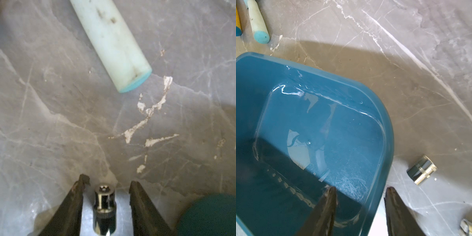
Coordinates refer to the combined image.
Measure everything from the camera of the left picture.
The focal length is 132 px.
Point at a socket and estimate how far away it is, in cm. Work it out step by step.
Location: (105, 202)
Edges: (92, 210), (116, 210)
Span in pixels = 116 - 92 = 24 px
Real span ≈ 1.6 cm
Depth = focal length × real span / span in pixels = 132 × 1.6 / 24 = 8.8 cm
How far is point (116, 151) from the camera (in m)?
0.10
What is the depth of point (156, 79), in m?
0.10
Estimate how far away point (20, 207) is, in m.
0.09
